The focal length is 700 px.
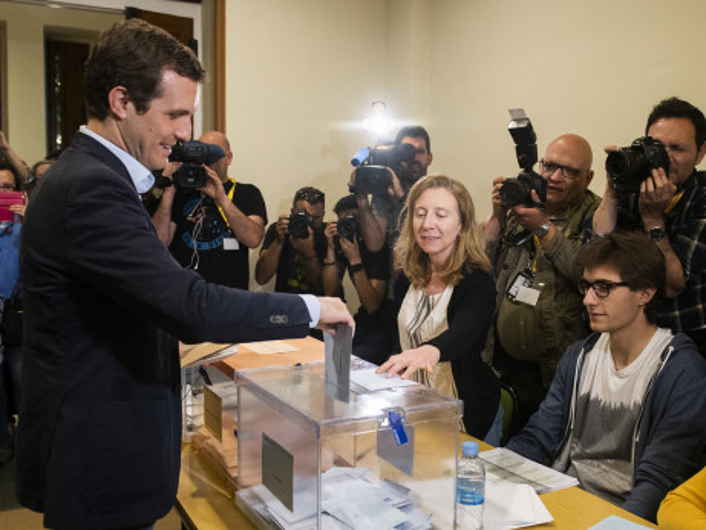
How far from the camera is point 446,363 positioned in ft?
7.54

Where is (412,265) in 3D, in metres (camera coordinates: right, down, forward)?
(0.22, 0.00, 2.57)

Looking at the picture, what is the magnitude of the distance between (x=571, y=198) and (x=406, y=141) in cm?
102

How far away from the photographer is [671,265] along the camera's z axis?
223 cm

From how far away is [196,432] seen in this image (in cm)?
203

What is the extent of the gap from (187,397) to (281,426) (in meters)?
0.82

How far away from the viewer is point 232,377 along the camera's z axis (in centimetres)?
191

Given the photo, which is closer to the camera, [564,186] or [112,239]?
[112,239]

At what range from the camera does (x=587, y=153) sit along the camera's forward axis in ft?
9.65

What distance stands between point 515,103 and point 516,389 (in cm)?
201

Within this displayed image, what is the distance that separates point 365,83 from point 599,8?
198 centimetres

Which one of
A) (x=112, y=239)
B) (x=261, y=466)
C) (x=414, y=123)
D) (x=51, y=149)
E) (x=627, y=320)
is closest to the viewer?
(x=112, y=239)

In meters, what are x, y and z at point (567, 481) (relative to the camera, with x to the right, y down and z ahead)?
(0.52, 0.53, 1.68)

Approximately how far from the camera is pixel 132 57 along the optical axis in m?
1.31

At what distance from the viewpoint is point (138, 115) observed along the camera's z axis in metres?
1.35

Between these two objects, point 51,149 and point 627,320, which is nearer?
point 627,320

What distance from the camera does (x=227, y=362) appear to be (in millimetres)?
1976

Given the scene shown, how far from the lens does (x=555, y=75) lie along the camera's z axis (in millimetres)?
3765

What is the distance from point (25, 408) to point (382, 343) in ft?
6.43

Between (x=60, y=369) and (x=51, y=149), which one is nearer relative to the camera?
(x=60, y=369)

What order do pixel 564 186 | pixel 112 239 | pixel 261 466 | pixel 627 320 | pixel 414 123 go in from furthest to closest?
pixel 414 123 > pixel 564 186 > pixel 627 320 > pixel 261 466 > pixel 112 239

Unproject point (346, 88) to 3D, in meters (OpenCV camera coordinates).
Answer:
(-0.04, -1.27, 5.03)

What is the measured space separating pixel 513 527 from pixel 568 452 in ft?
2.28
